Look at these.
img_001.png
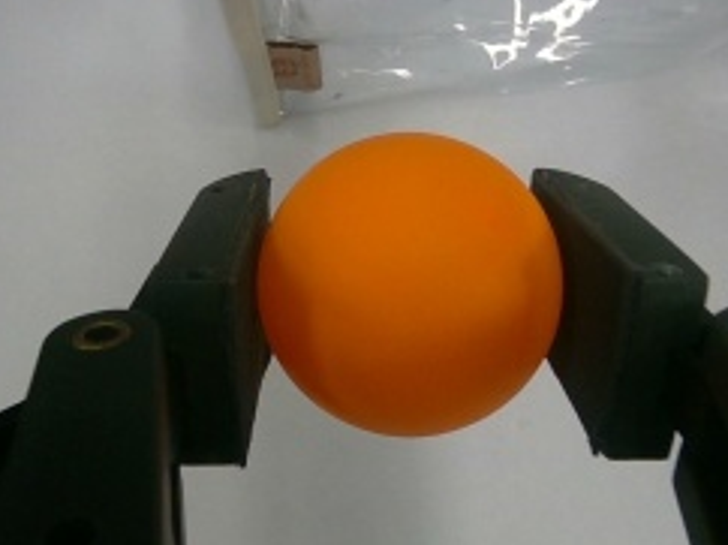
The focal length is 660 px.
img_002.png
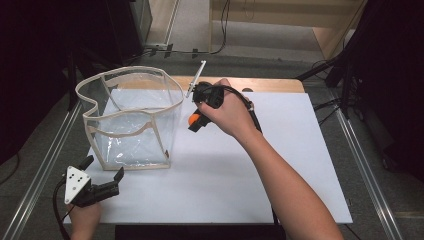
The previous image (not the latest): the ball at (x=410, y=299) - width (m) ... 0.042
